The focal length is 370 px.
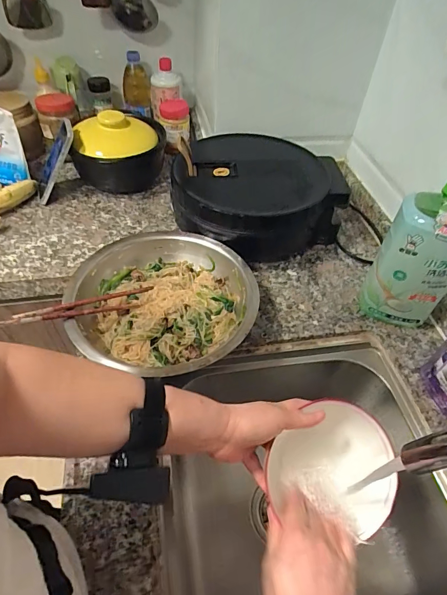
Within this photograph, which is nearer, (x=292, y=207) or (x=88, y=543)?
(x=88, y=543)

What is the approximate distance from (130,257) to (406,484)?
576mm

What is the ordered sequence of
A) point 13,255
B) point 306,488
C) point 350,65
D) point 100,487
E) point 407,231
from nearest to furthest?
point 100,487 → point 306,488 → point 407,231 → point 13,255 → point 350,65

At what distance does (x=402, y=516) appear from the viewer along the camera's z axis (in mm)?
568

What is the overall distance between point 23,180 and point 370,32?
1.039 m

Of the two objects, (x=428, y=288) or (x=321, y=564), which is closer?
(x=321, y=564)

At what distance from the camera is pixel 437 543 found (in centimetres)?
52.5

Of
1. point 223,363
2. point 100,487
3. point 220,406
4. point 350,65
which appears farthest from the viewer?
point 350,65

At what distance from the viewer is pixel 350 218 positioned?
2.763 ft

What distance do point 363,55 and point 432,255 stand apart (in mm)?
950

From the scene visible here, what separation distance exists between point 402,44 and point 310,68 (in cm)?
49.2

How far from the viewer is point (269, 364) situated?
602 mm

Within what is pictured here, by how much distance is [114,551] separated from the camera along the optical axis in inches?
15.40

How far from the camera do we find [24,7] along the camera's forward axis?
80.9 centimetres

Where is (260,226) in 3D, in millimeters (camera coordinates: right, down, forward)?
(62, -119, 615)

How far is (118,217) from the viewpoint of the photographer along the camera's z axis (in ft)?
2.540

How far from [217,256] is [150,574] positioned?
1.455ft

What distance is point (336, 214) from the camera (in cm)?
69.2

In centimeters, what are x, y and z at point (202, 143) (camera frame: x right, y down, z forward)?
(-4.6, -33.0, 78.7)

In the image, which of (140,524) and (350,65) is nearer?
(140,524)

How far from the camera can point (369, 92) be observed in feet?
2.628

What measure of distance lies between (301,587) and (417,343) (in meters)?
0.414

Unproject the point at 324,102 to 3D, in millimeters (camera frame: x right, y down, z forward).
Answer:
(355, -688, 1292)
